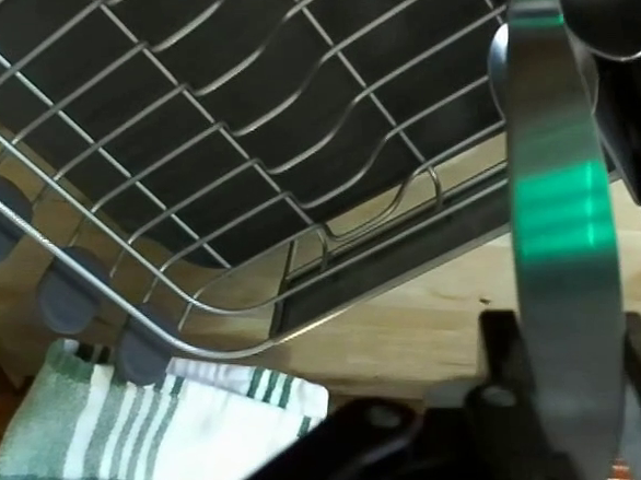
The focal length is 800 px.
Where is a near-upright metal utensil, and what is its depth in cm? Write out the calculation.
Position in the image: (559, 179)
Edges: (510, 193), (608, 184)
Apparent span = √((608 − 510)² + (193 − 184)²) = 98 px
Physical span ≈ 1.9 cm
Depth = focal length × physical span ÷ apparent span = 800 × 1.9 ÷ 98 = 15.5 cm
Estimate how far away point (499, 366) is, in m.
0.14
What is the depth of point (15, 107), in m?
0.48
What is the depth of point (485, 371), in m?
0.14
